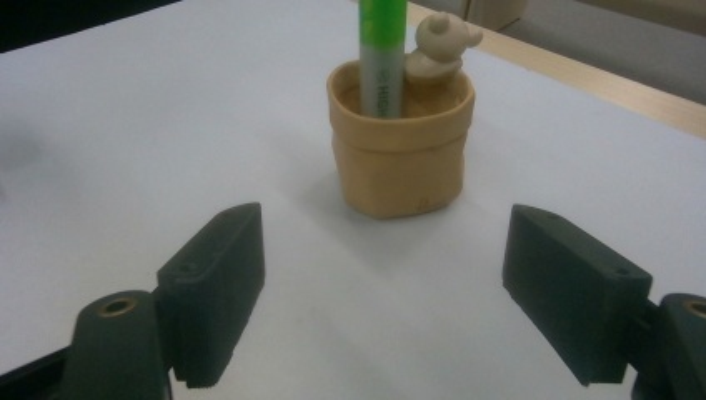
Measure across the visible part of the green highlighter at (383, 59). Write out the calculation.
Physical size: about 2.3 cm
Edges: (360, 59), (403, 59)
Size in the image = 403 - 360 = 43 px
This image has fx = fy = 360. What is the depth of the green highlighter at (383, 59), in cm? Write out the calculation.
Depth = focal length * physical size / size in the image = 360 * 2.3 / 43 = 19.3 cm
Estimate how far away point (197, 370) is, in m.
0.07
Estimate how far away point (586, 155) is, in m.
0.27
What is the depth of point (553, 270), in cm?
8.0
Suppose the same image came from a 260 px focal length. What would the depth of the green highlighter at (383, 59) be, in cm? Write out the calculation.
Depth = focal length * physical size / size in the image = 260 * 2.3 / 43 = 13.9 cm
